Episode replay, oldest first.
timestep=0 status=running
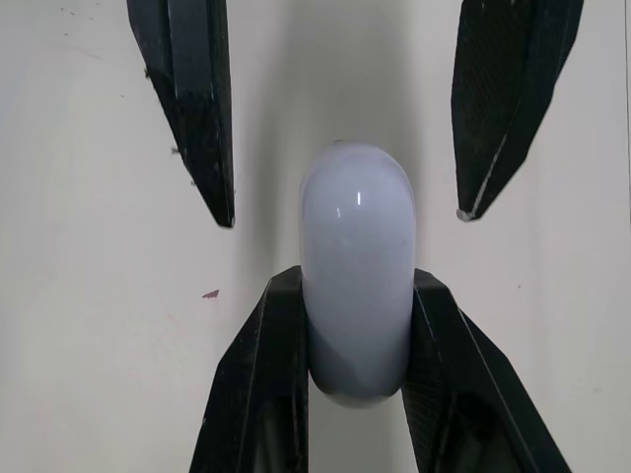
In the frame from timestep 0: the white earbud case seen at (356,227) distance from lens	6.5cm
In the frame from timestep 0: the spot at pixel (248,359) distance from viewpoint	6.3cm
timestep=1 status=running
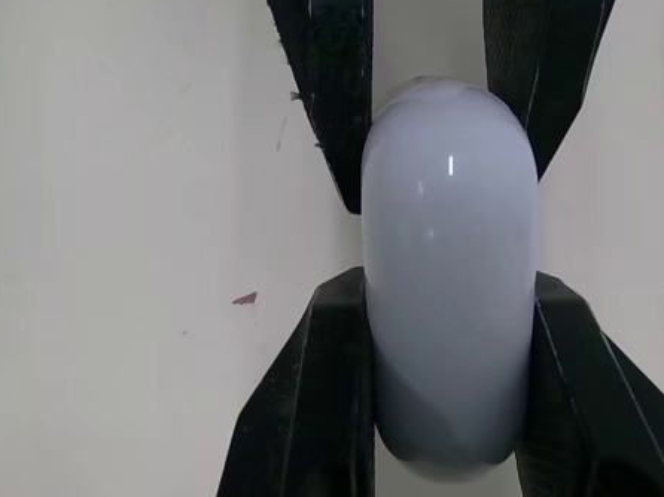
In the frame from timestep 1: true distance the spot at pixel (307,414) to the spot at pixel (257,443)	0.6cm
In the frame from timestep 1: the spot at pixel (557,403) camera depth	6.4cm
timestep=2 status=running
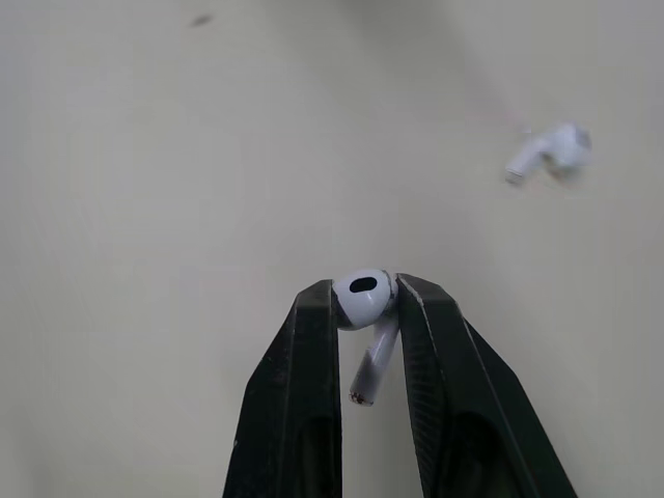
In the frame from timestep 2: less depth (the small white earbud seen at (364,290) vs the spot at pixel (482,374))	the spot at pixel (482,374)
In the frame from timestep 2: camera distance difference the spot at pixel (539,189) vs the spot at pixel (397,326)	5.1cm
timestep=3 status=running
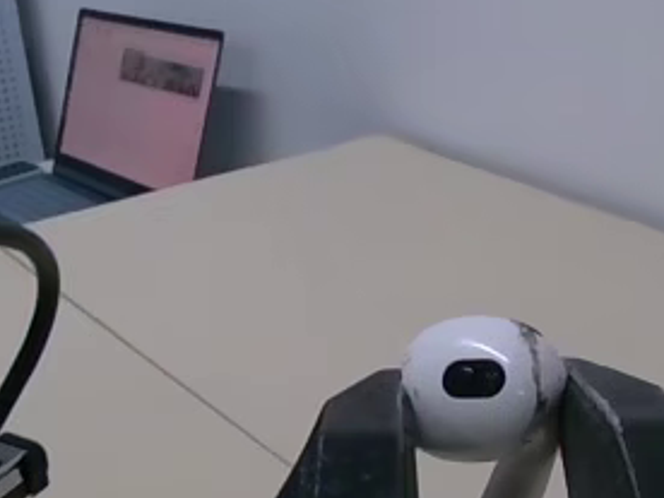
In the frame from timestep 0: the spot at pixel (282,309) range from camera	7.0cm
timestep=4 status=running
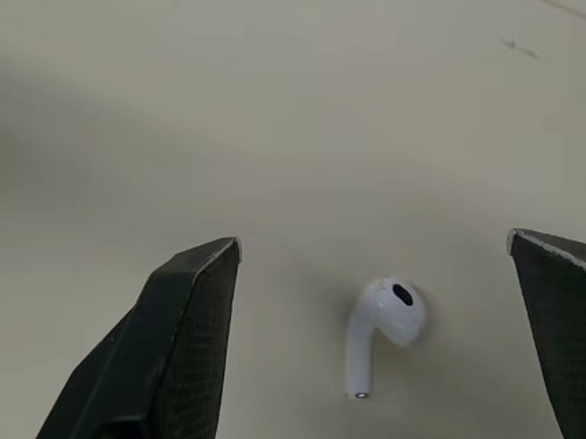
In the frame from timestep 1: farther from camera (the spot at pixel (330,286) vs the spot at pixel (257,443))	the spot at pixel (330,286)
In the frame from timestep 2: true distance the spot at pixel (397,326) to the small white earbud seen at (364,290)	1.8cm
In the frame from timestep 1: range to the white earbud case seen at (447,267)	6.2cm
